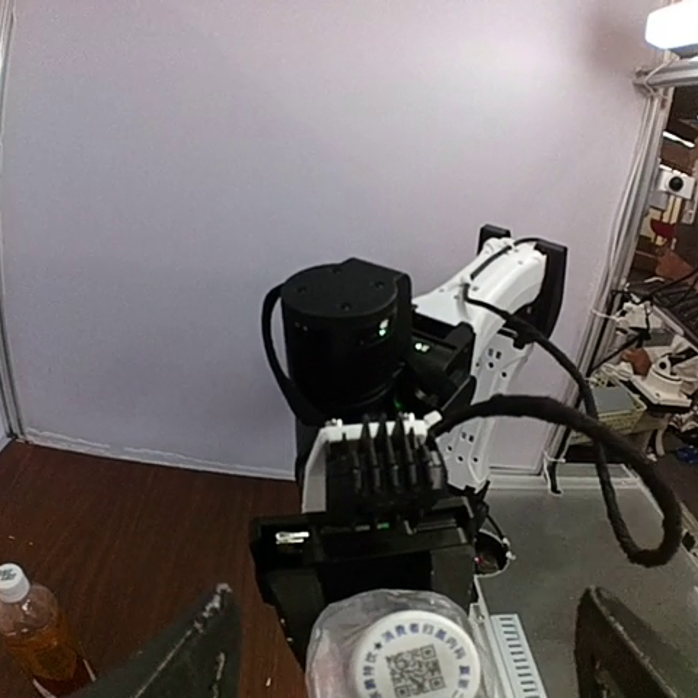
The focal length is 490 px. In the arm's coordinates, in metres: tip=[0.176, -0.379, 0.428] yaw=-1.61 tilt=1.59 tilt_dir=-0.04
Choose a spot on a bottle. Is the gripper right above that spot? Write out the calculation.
Bottle: pixel (31, 621)
Where the gripper would land: (406, 628)
Offset right in the picture ~ -0.278 m
Offset up in the picture ~ 0.113 m
Picture right, in the arm's axes = (cos(yaw), sin(yaw)) = (cos(-1.61), sin(-1.61)) = (-0.039, -0.999)
Picture up, in the arm's axes = (-sin(yaw), cos(yaw)) = (0.999, -0.039)
Move = offset right * picture right + offset up * picture up = -0.278 * (-0.039, -0.999) + 0.113 * (0.999, -0.039) = (0.124, 0.273) m
Goal = tip + move = (0.176, -0.379) + (0.124, 0.273) = (0.300, -0.106) m
Length of the move = sqrt(0.124**2 + 0.273**2) = 0.300 m
Lined up (within 0.02 m)? 0.300 >= 0.02, so no
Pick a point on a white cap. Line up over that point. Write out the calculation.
White cap: pixel (10, 585)
Where the gripper would land: (406, 628)
Offset right in the picture ~ -0.287 m
Offset up in the picture ~ 0.118 m
Picture right, in the arm's axes = (cos(yaw), sin(yaw)) = (cos(-1.61), sin(-1.61)) = (-0.039, -0.999)
Picture up, in the arm's axes = (-sin(yaw), cos(yaw)) = (0.999, -0.039)
Move = offset right * picture right + offset up * picture up = -0.287 * (-0.039, -0.999) + 0.118 * (0.999, -0.039) = (0.129, 0.282) m
Goal = tip + move = (0.176, -0.379) + (0.129, 0.282) = (0.305, -0.097) m
Length of the move = sqrt(0.129**2 + 0.282**2) = 0.310 m
Already lined up (within 0.02 m)? 0.310 >= 0.02, so no
